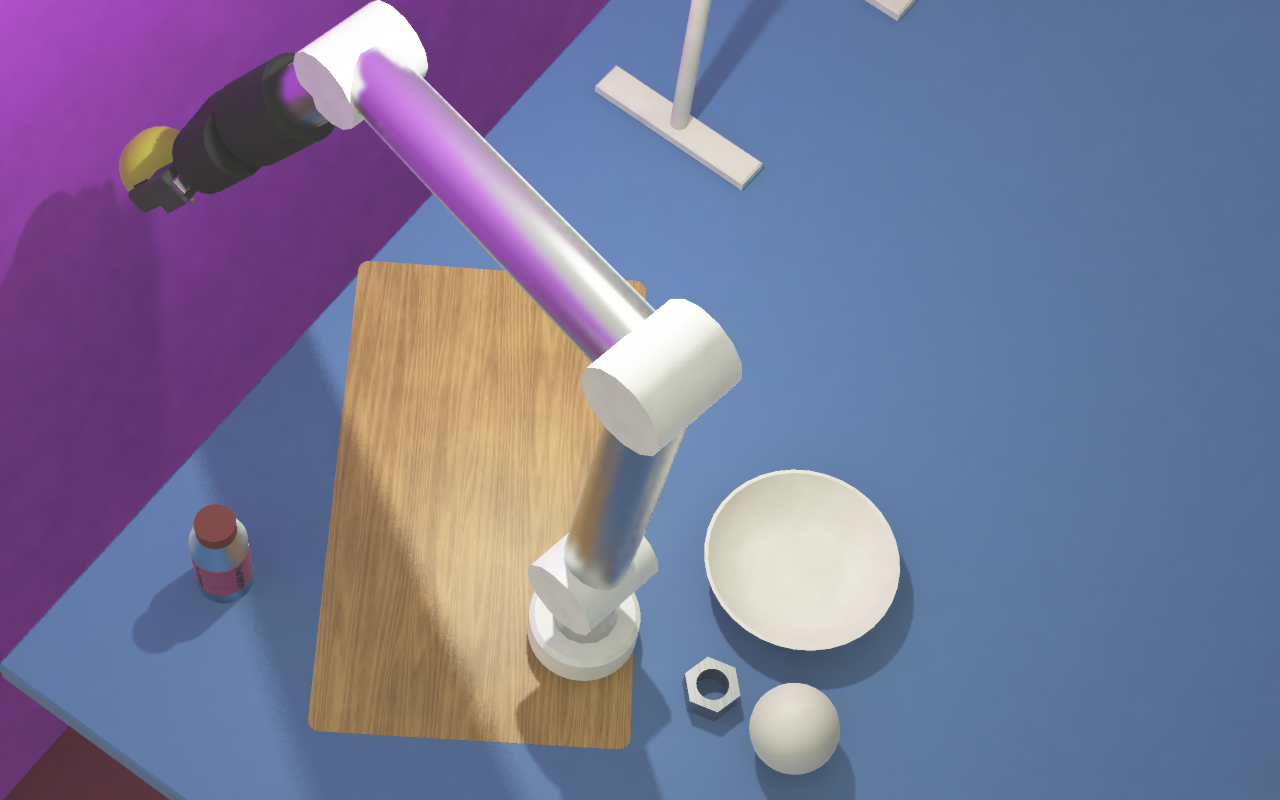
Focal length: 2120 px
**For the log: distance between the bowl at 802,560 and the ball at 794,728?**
about 0.17 m

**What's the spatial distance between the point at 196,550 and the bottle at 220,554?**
about 0.02 m

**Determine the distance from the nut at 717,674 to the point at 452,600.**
about 0.21 m

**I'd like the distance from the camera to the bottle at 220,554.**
about 1.53 m

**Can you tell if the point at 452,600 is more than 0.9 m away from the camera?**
yes

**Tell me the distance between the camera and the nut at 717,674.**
about 1.59 m

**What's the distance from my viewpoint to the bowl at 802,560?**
about 1.65 m

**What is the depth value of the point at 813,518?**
about 1.67 m

